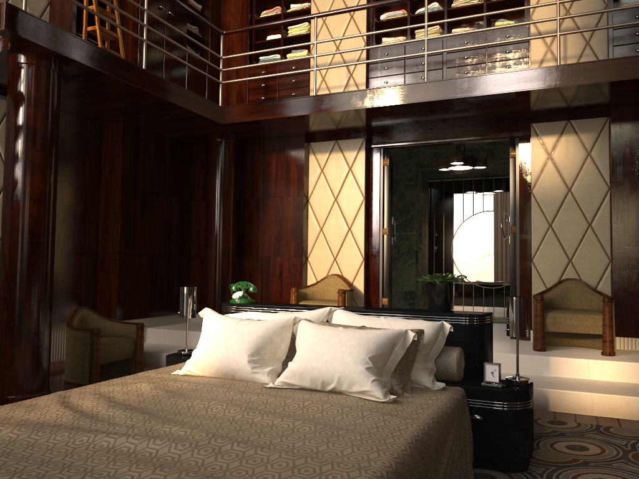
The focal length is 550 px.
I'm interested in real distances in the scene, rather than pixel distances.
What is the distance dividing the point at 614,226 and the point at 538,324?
102 centimetres

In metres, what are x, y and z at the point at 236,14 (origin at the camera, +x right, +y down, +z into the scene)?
(-0.91, -2.47, 6.08)

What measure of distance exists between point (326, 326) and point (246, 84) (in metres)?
4.25

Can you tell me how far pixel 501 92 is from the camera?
4134 millimetres

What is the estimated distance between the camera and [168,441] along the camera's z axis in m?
1.51

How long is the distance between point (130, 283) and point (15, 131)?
79.9 inches

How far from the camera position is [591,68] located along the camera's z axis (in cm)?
390

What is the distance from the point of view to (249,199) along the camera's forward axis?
572 cm

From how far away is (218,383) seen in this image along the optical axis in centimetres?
231

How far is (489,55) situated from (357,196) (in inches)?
68.5

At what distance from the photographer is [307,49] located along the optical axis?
19.9ft

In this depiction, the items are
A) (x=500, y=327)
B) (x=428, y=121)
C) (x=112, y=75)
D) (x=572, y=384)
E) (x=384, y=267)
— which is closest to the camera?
(x=572, y=384)

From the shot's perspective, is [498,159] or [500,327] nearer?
[500,327]

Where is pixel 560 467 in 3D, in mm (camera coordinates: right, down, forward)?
(1071, 1016, 2465)

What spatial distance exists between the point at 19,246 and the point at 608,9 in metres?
4.26

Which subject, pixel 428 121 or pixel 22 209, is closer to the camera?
pixel 22 209

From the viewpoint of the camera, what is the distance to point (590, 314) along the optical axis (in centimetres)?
410

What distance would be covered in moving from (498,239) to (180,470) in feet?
19.4

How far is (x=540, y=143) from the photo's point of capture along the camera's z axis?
4.71m

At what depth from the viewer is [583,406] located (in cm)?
340

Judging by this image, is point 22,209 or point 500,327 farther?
point 500,327

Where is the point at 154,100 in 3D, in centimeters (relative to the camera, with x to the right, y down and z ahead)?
(-132, -111, 444)

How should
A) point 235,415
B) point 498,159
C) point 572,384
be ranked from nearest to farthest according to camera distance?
point 235,415, point 572,384, point 498,159
